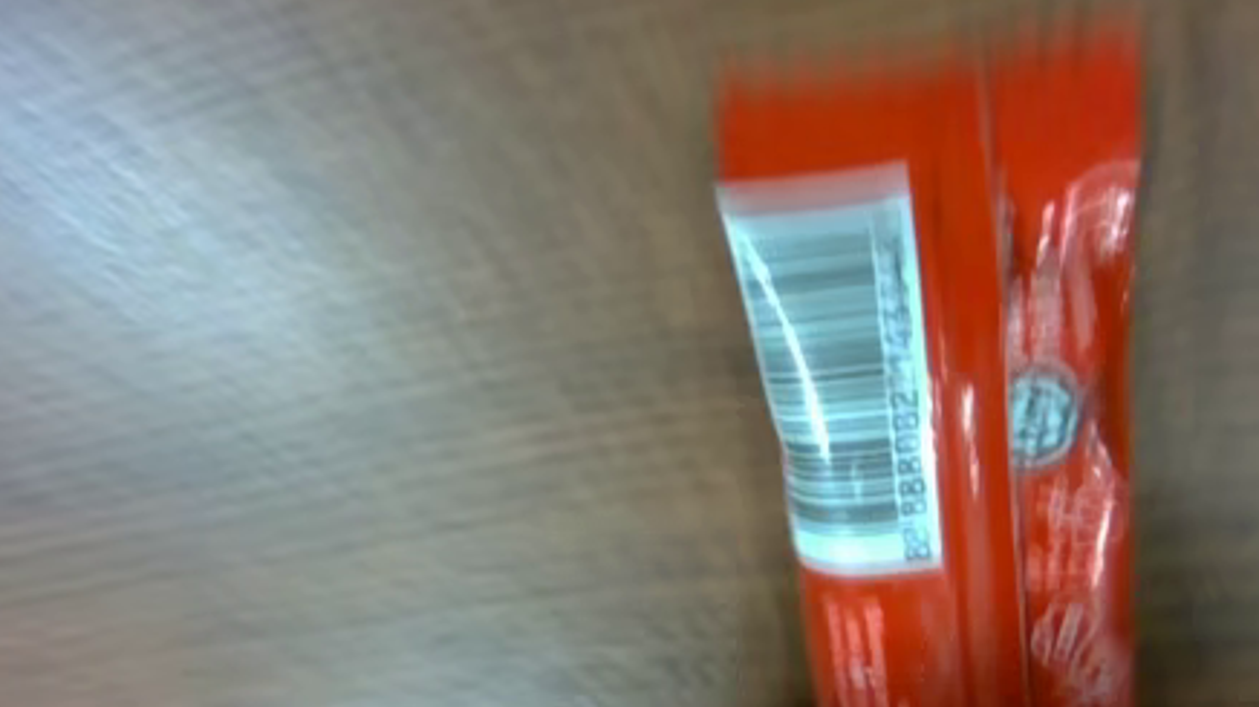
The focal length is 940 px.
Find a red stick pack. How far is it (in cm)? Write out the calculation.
Pixel: (867, 189)
Edges: (797, 549), (1125, 514)
Size in the image = √((1125 − 797)² + (549 − 514)²) = 330 px
True size ≈ 3.0 cm
Distance = focal length × true size ÷ size in the image = 940 × 3.0 ÷ 330 = 8.5 cm
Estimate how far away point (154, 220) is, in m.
0.098
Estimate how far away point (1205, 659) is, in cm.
10.0
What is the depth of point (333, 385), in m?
0.101
